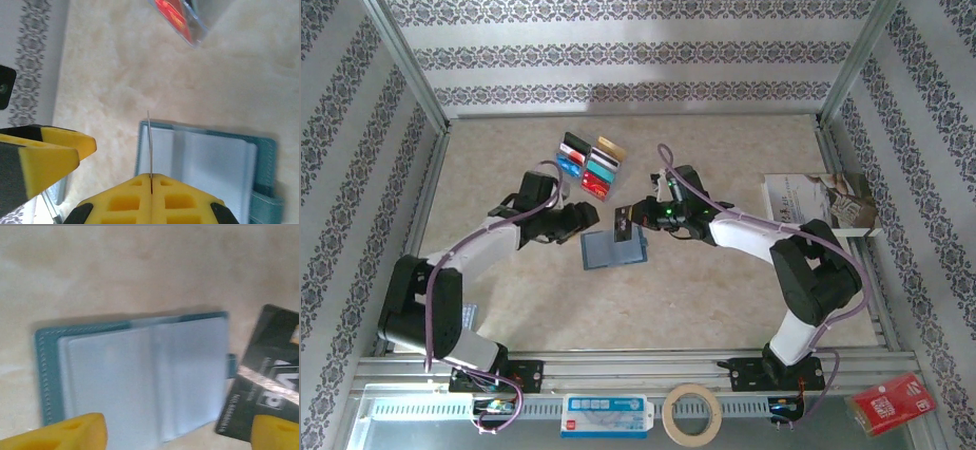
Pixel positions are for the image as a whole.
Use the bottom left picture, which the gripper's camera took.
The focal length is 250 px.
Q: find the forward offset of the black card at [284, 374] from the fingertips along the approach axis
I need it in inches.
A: 2.1 inches
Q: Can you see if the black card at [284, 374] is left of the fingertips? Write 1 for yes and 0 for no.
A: 0
